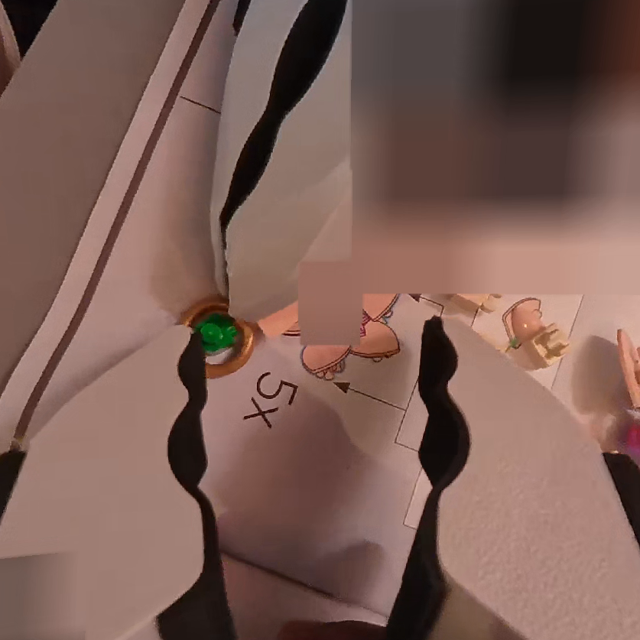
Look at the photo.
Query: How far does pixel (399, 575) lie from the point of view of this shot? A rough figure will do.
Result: Looking through the camera, pixel (399, 575) is about 0.14 m away.
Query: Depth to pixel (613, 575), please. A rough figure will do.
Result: Along the camera's viewing axis, pixel (613, 575) is 0.07 m out.
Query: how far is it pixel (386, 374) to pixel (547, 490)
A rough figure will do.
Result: The distance from pixel (386, 374) to pixel (547, 490) is 0.07 m.
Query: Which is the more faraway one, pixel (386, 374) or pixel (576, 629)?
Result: Seen from the camera, of pixel (386, 374) and pixel (576, 629) the further one is pixel (386, 374).
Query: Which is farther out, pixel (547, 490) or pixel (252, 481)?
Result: Between pixel (547, 490) and pixel (252, 481), the more distant from the lens is pixel (252, 481).
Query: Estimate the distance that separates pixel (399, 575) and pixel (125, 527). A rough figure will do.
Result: Measured point to point, pixel (399, 575) and pixel (125, 527) are 0.09 m apart.
